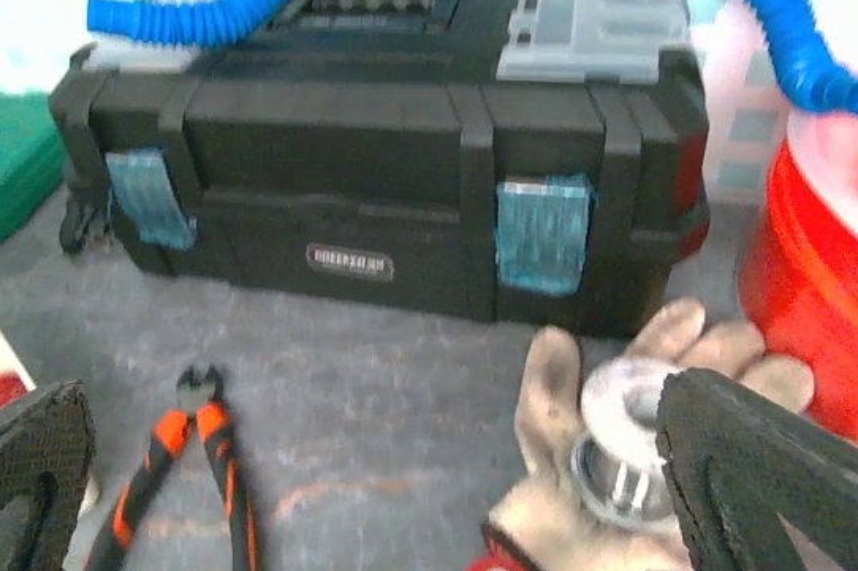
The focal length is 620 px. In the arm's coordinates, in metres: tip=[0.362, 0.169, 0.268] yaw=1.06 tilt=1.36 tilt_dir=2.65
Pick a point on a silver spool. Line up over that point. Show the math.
Silver spool: at (615, 461)
Where the gripper would land: below the picture
Offset right in the picture ≈ 0.099 m
Offset up in the picture ≈ 0.098 m
Picture right, in the arm's axes = (cos(yaw), sin(yaw)) = (cos(1.06), sin(1.06)) = (0.489, 0.872)
Picture up, in the arm's axes = (-sin(yaw), cos(yaw)) = (-0.872, 0.489)
Move = offset right * picture right + offset up * picture up = 0.099 * (0.489, 0.872) + 0.098 * (-0.872, 0.489) = (-0.037, 0.134) m
Target = tip + move = (0.362, 0.169) + (-0.037, 0.134) = (0.325, 0.303) m
Distance to move = sqrt((-0.037)^2 + 0.134^2) = 0.139 m
Lined up before the move (within 0.02 m)? 0.139 >= 0.02, so no
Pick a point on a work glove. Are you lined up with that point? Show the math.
Work glove: at (540, 525)
Where the gripper would land: below the picture
Offset right in the picture ≈ 0.061 m
Offset up in the picture ≈ 0.080 m
Picture right, in the arm's axes = (cos(yaw), sin(yaw)) = (cos(1.06), sin(1.06)) = (0.489, 0.872)
Picture up, in the arm's axes = (-sin(yaw), cos(yaw)) = (-0.872, 0.489)
Move = offset right * picture right + offset up * picture up = 0.061 * (0.489, 0.872) + 0.080 * (-0.872, 0.489) = (-0.040, 0.092) m
Target = tip + move = (0.362, 0.169) + (-0.040, 0.092) = (0.322, 0.261) m
Distance to move = sqrt((-0.040)^2 + 0.092^2) = 0.100 m
Lined up (within 0.02 m)? 0.100 >= 0.02, so no
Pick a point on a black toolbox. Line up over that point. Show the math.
Black toolbox: at (474, 146)
Where the gripper would land: below the picture
Offset right in the picture ≈ 0.046 m
Offset up in the picture ≈ 0.201 m
Picture right, in the arm's axes = (cos(yaw), sin(yaw)) = (cos(1.06), sin(1.06)) = (0.489, 0.872)
Picture up, in the arm's axes = (-sin(yaw), cos(yaw)) = (-0.872, 0.489)
Move = offset right * picture right + offset up * picture up = 0.046 * (0.489, 0.872) + 0.201 * (-0.872, 0.489) = (-0.153, 0.138) m
Target = tip + move = (0.362, 0.169) + (-0.153, 0.138) = (0.209, 0.307) m
Distance to move = sqrt((-0.153)^2 + 0.138^2) = 0.206 m
Lined up before the move (within 0.02 m)? 0.206 >= 0.02, so no
